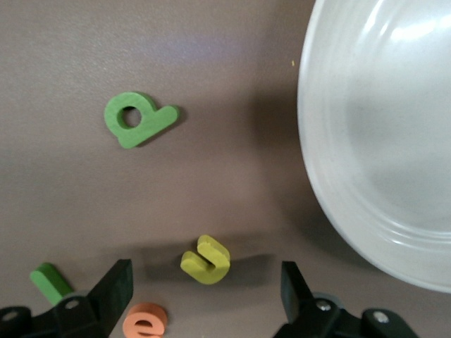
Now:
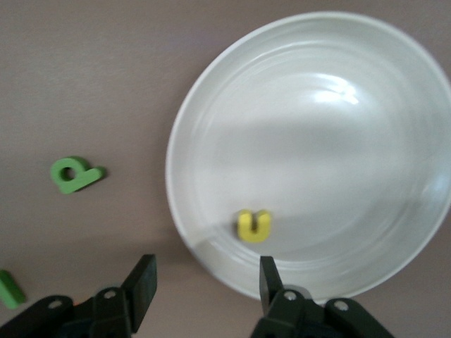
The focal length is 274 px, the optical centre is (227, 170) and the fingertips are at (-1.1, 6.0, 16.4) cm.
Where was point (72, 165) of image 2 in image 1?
[136, 102]
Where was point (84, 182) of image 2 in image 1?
[153, 128]
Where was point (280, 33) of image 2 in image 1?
out of view
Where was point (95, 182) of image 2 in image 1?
[169, 130]
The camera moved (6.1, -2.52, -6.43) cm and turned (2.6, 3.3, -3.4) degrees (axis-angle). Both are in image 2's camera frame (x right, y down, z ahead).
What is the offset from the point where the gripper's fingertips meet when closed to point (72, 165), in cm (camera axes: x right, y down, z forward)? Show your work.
Match in image 1: (136, 102)
Lens distortion: small
With the camera's turn undone = (136, 102) rotated by (-2.6, -3.3, 3.4) degrees = (123, 108)
Shift in y = 108 - 165 = -57 px
Pixels from centre = 108 - 170 = -62 px
Depth = (focal length · move down - pixels from centre · move ahead) / shift = (274 · (-2.52) - (-62) · (-6.43)) / (-57) = (-690.48 - 398.66) / (-57) = -1089.14 / (-57) = 19.1 cm
Right of the camera = (x - centre x) · depth / focal length = (72 - 227) · 19.1 / 274 = -10.8 cm
Down from the camera = (y - centre y) · depth / focal length = (165 - 170) · 19.1 / 274 = -0.3 cm
Offset = (right, down, depth) - fingertips = (-10.8, -0.3, 19.1) - (-1.1, 6.0, 16.4) = (-9.7, -6.3, 2.7) cm
Between the fingers? no
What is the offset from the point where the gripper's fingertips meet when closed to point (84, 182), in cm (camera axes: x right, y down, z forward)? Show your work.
Match in image 1: (153, 128)
Lens distortion: small
With the camera's turn undone = (153, 128) rotated by (-2.6, -3.3, 3.4) degrees = (139, 135)
Shift in x = 139 - 84 = 55 px
Pixels from centre = 139 - 227 = -88 px
Depth = (focal length · move right - pixels from centre · move ahead) / shift = (274 · 6.1 - (-88) · (-6.43)) / 55 = (1671.4 - 565.84) / 55 = 1105.56 / 55 = 20.1 cm
Right of the camera ≈ -10.7 cm
Down from the camera ≈ 0.9 cm
Offset = (right, down, depth) - fingertips = (-10.7, 0.9, 20.1) - (-1.1, 6.0, 16.4) = (-9.6, -5.1, 3.7) cm
Between the fingers? no
